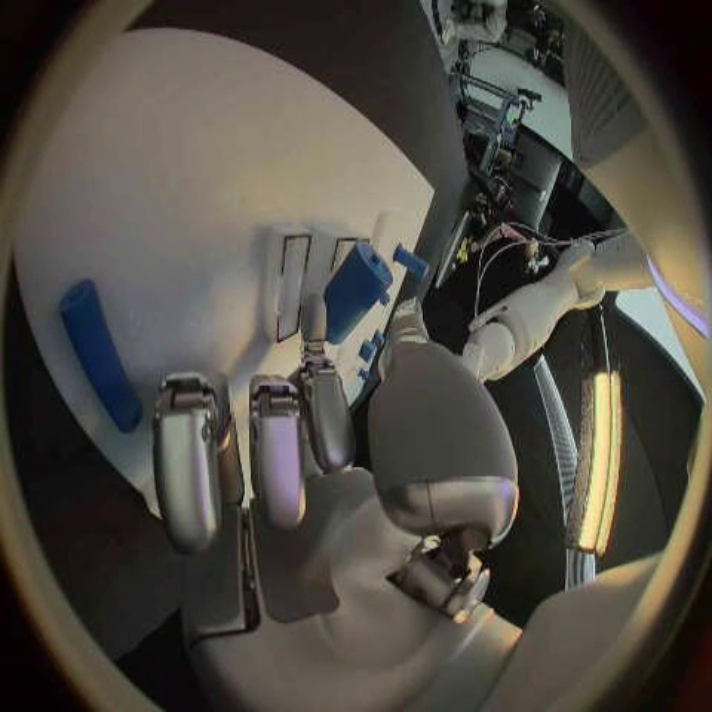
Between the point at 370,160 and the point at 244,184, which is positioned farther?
the point at 370,160

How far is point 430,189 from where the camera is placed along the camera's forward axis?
24.4 centimetres

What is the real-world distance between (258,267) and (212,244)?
0.094ft

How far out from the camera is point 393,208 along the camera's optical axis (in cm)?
18.2

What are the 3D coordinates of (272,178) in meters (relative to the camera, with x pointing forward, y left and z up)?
(0.076, 0.038, 0.066)

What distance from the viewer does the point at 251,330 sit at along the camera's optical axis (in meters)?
0.110

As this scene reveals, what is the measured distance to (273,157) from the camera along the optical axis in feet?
0.232

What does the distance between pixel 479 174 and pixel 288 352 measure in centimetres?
65.6

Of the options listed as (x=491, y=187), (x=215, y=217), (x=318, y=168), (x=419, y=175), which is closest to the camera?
(x=215, y=217)

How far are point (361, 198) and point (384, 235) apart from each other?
0.062 meters

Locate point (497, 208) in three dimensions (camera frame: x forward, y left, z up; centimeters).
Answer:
(46.5, -45.6, 36.5)

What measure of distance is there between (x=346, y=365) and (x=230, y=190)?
0.752 feet

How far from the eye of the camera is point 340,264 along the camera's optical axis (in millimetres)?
127

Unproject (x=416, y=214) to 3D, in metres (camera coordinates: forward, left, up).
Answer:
(0.240, -0.087, 0.152)

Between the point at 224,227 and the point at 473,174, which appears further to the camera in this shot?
the point at 473,174

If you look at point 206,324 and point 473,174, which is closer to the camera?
point 206,324

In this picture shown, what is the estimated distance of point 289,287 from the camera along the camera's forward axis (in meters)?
0.107

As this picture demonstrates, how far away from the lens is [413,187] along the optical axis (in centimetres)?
19.6

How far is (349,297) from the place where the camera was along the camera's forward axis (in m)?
0.124

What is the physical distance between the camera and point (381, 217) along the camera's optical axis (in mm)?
173

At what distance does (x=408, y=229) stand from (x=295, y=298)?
0.649ft

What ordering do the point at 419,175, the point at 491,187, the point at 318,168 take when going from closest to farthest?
the point at 318,168
the point at 419,175
the point at 491,187

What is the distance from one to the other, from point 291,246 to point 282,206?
0.018 meters
